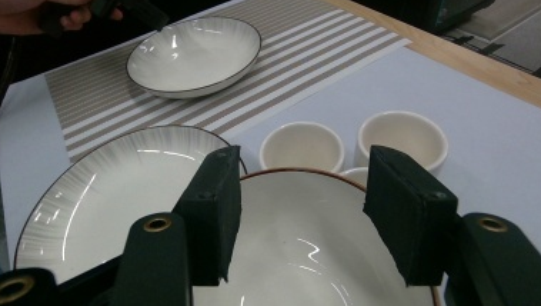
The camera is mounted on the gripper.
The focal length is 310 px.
**Question:** Checking: how far is the white deep plate at (194, 56) from my camera right now? Answer in a sentence.
**Answer:** Measured from the camera, the white deep plate at (194, 56) is 18.0 inches away.

**Question:** depth from camera for the surface at (404, 10)
Tell me briefly.
**Answer:** The depth of the surface at (404, 10) is 57.4 inches.

**Question:** Is the surface at (510, 273) more remote from the camera than the surface at (334, 57)? True or false?
**Answer:** false

**Question:** Compute the depth of the surface at (528, 99) in camera coordinates. Answer in a sentence.
**Answer:** The surface at (528, 99) has a depth from the camera of 14.1 inches.

**Question:** For the surface at (216, 228) and the surface at (367, 77), which is farther from the camera? Answer in a sentence.
**Answer:** Of the surface at (216, 228) and the surface at (367, 77), the one farther from the camera is the surface at (367, 77).

